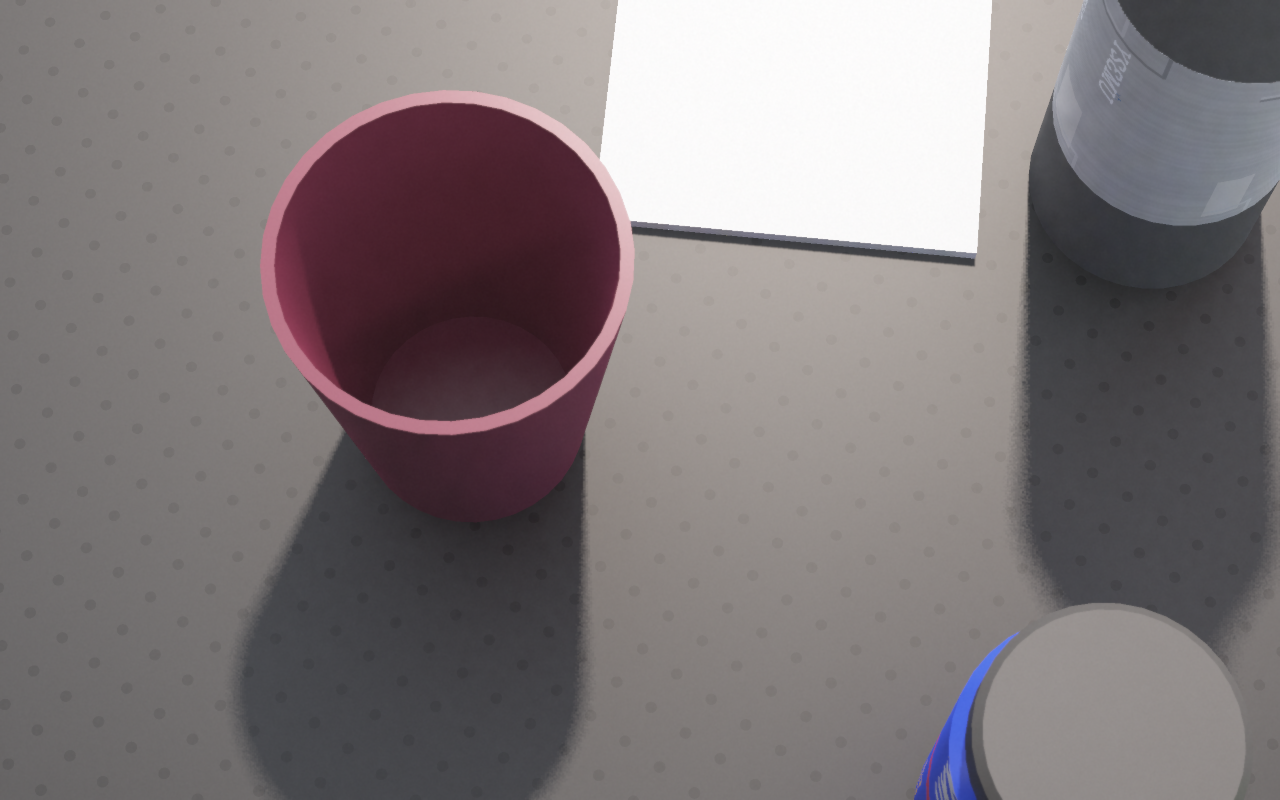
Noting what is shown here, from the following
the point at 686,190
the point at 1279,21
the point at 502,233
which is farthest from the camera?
the point at 686,190

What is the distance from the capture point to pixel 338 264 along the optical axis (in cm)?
59.8

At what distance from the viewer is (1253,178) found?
60.6cm

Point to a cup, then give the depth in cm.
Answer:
(452, 293), 64.3 cm

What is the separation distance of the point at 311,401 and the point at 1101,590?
0.662 ft

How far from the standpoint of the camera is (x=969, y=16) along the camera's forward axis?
685 mm

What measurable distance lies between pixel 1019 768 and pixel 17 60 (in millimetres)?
334

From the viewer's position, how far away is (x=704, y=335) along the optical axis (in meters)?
0.658

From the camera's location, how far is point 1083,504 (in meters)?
0.643

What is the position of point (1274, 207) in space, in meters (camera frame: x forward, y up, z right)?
(0.671, 0.050, 0.164)

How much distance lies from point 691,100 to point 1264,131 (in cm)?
16.0

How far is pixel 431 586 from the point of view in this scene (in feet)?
2.082

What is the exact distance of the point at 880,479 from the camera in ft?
2.115

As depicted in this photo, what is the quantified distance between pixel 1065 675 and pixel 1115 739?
0.053 ft

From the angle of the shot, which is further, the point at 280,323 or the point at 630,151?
the point at 630,151

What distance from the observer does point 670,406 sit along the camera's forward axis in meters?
0.651

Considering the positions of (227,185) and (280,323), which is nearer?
(280,323)

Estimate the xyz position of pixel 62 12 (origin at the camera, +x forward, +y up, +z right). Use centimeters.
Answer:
(68.8, 10.3, -15.4)
